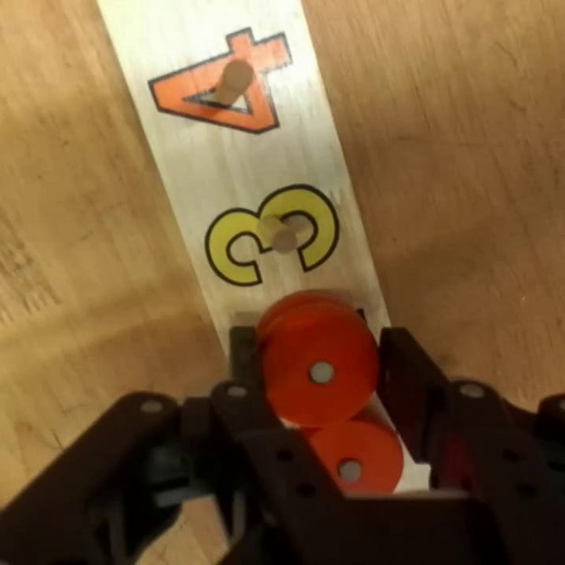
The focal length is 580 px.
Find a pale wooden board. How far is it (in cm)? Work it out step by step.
Location: (226, 165)
Endpoints: (165, 186), (337, 138)
Apparent span = sqrt((337 - 165)^2 + (186 - 138)^2) = 179 px
Actual span ≈ 5.6 cm
Distance from the camera = focal length * actual span / apparent span = 580 * 5.6 / 179 = 18.1 cm
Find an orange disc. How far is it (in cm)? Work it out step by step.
Location: (317, 346)
Endpoints: (308, 300), (332, 424)
Apparent span = sqrt((332 - 308)^2 + (424 - 300)^2) = 126 px
Actual span ≈ 3.7 cm
Distance from the camera = focal length * actual span / apparent span = 580 * 3.7 / 126 = 17.0 cm
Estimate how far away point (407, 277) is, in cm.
19.3
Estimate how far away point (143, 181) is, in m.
0.183
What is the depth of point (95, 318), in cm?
19.4
